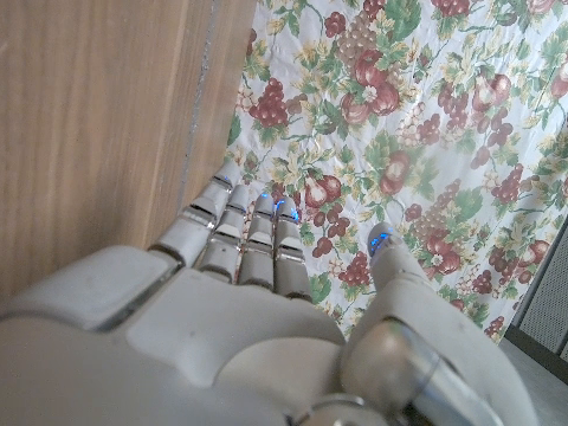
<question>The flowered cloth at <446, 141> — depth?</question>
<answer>I'd say 594 mm.</answer>
